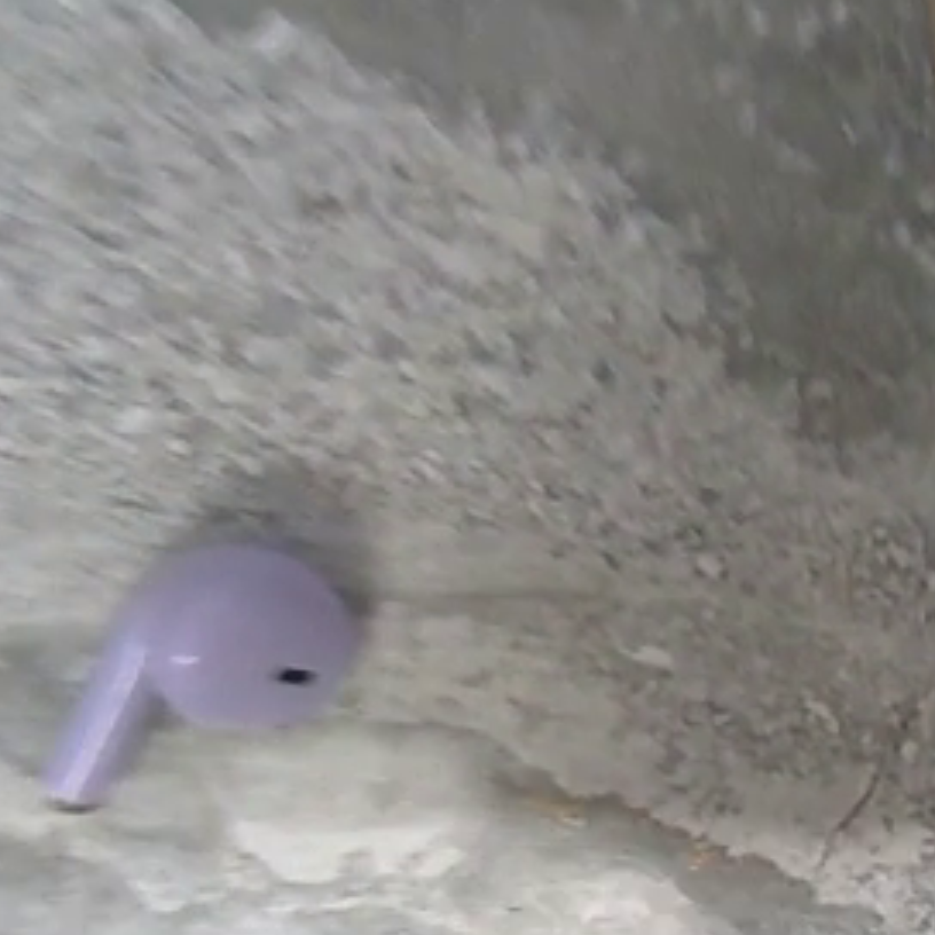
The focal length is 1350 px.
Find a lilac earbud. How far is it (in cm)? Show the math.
Position in the image: (232, 637)
Edge pixels: (148, 576), (209, 726)
Apparent size = sqrt((209 - 148)**2 + (726 - 576)**2) = 162 px
True size ~ 1.4 cm
Depth = focal length * true size / apparent size = 1350 * 1.4 / 162 = 11.7 cm
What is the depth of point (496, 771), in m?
0.120
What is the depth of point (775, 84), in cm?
10.3
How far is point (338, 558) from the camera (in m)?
0.116
